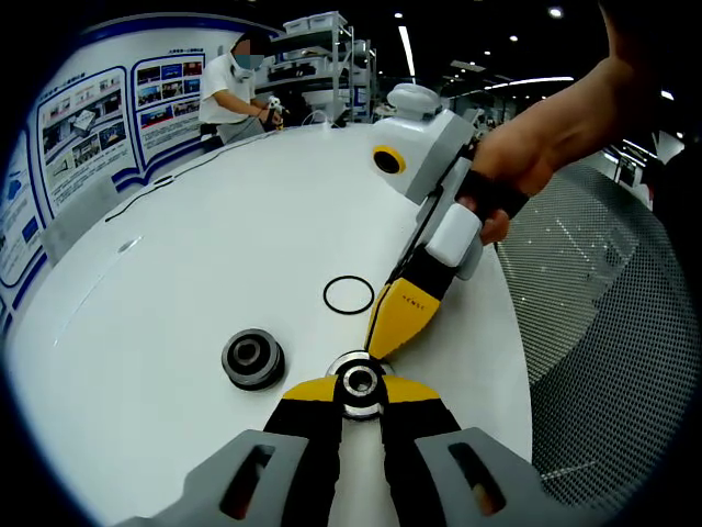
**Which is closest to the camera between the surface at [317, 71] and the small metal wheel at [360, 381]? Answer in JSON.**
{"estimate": "small metal wheel at [360, 381]"}

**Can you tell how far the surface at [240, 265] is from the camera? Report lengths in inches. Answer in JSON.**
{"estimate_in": 9.0}

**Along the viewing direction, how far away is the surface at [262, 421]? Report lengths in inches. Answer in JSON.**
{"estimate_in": 4.5}

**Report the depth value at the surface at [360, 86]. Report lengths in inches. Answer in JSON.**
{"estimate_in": 101.8}

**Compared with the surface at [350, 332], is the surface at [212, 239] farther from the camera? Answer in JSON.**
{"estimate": true}

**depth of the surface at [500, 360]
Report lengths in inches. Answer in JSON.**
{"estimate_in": 5.6}

